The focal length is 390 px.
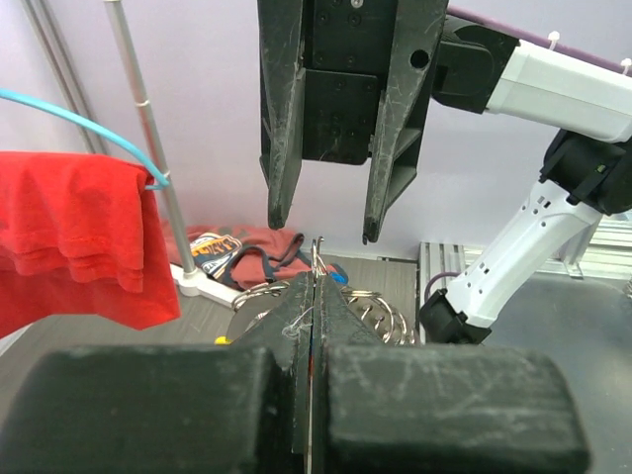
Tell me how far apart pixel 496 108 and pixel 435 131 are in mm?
413

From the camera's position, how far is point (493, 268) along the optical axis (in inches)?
18.79

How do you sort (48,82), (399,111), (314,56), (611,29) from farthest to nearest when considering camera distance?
(48,82) → (611,29) → (314,56) → (399,111)

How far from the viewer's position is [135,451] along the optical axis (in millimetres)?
30

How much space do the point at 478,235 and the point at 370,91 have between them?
27.52 inches

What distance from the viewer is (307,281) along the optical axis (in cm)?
13.3

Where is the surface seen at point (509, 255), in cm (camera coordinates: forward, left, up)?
(46.2, -23.3, -2.3)

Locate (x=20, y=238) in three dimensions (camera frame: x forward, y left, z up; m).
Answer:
(0.408, 0.314, -0.002)

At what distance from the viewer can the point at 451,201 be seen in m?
0.779

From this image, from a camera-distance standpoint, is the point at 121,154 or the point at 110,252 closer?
the point at 110,252

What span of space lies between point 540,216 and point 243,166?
0.582 metres

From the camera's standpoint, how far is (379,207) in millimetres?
153

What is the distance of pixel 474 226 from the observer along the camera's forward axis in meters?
0.803

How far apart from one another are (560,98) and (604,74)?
4.4cm

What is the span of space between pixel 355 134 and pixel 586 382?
599 millimetres

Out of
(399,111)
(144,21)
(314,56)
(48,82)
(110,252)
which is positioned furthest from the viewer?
(48,82)

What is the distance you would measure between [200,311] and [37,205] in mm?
379

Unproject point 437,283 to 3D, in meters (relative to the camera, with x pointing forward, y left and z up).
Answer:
(0.749, -0.236, -0.090)

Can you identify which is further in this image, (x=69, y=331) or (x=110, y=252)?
(x=69, y=331)

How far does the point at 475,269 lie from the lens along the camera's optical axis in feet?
1.634

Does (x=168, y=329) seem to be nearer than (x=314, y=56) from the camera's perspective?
No

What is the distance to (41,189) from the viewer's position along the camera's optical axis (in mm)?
394

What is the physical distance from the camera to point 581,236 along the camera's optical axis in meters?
0.735
